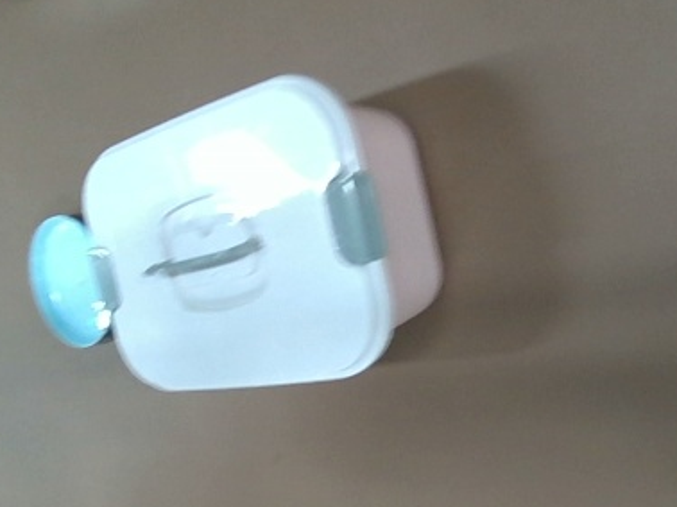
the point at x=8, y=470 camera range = 49 inches.
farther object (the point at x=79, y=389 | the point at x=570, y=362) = The point at x=79, y=389.
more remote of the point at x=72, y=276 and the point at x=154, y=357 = The point at x=72, y=276.
